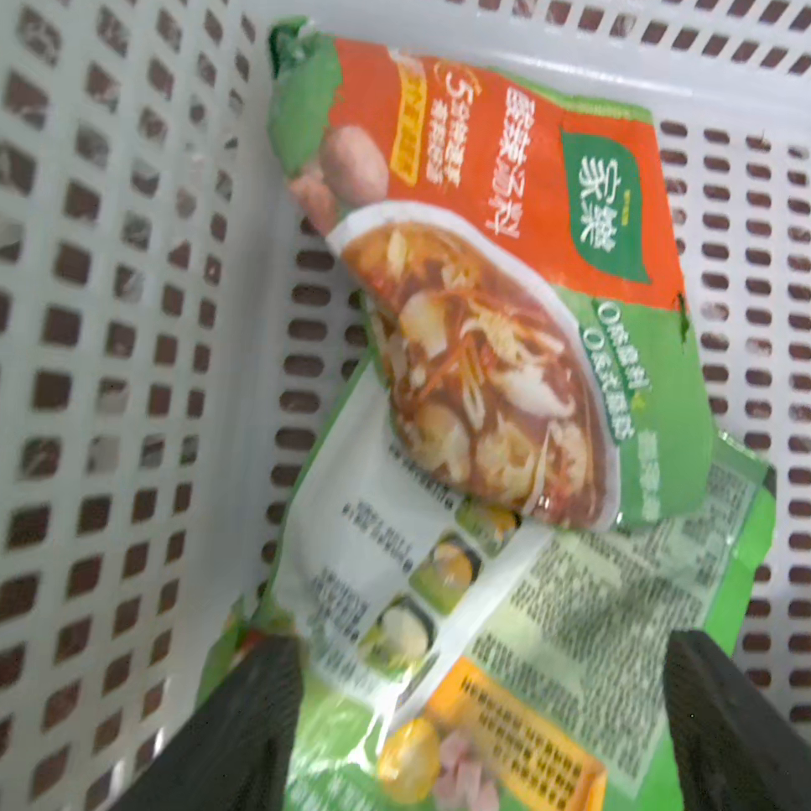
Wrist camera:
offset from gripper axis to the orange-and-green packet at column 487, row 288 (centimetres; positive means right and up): [0.2, 3.2]
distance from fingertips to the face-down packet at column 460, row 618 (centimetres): 4.9
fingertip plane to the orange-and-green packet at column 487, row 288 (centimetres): 7.3
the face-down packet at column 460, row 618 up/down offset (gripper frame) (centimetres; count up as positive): -3.5
